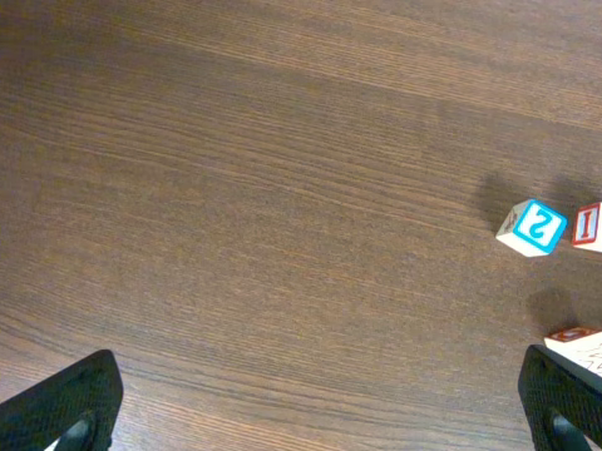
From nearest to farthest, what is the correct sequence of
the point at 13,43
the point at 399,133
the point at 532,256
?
the point at 532,256
the point at 399,133
the point at 13,43

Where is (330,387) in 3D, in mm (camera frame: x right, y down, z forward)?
(22, 121, 302)

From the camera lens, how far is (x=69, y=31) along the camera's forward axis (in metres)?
0.36

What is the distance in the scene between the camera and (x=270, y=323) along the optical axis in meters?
0.31

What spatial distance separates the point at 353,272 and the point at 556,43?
0.832 ft

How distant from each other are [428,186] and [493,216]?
0.182 feet

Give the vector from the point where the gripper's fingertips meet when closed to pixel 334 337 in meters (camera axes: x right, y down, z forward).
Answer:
(0.021, 0.051, 0.212)

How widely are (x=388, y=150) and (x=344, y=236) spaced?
0.254 ft

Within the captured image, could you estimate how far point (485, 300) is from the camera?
11.83 inches

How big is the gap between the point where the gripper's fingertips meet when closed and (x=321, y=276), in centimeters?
22.0

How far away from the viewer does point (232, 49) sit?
348 millimetres

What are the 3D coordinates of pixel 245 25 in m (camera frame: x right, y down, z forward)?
(-0.047, -0.171, 0.350)

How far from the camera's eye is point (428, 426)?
0.29 meters

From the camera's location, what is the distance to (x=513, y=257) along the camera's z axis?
11.92 inches

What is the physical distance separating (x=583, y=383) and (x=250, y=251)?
10.52 inches

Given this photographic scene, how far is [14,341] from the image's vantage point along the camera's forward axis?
1.080ft

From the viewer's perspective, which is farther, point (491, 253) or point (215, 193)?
point (215, 193)

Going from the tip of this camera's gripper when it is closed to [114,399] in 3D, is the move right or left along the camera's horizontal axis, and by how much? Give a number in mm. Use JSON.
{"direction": "left", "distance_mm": 47}

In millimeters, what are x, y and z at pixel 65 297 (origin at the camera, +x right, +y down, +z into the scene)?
(-186, 57, 330)

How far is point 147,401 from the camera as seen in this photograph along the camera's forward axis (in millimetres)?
313

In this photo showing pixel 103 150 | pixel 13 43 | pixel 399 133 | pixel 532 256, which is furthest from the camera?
pixel 13 43

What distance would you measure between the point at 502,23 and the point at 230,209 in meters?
0.27

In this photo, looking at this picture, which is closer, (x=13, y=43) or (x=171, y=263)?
(x=171, y=263)

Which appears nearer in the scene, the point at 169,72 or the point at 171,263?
the point at 171,263

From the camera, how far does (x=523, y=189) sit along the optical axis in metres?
0.31

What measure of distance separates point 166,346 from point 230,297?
6.1 cm

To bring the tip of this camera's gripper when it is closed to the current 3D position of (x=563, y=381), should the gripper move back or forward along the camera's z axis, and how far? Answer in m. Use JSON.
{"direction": "back", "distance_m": 0.019}
